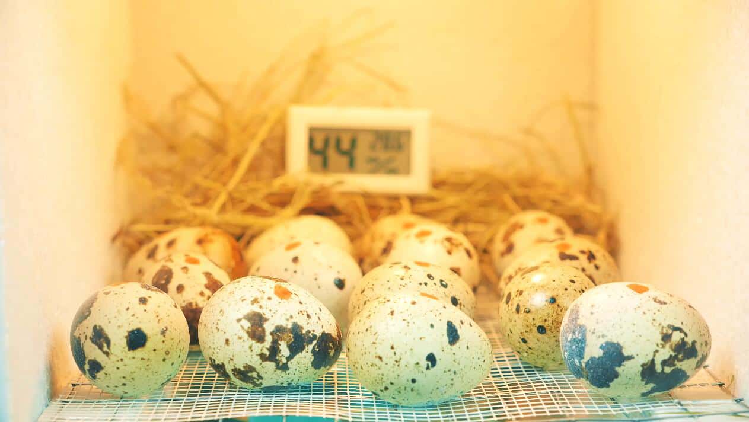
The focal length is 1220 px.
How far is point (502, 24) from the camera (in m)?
0.404
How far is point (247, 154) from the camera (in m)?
0.391
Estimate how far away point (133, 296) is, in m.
0.277
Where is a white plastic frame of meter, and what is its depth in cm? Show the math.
Location: (361, 147)
Edges: (286, 138), (429, 156)
Span in the image = √((429 - 286)² + (156 - 138)²) = 144 px
Physical span ≈ 4.6 cm
Depth = focal length × physical span / span in the image = 1220 × 4.6 / 144 = 39.0 cm
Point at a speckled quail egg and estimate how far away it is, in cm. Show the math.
Location: (633, 339)
Edges: (560, 334), (709, 345)
Span in the image = √((709 - 560)² + (345 - 334)²) = 149 px
Physical span ≈ 3.3 cm
Depth = focal length × physical span / span in the image = 1220 × 3.3 / 149 = 27.0 cm
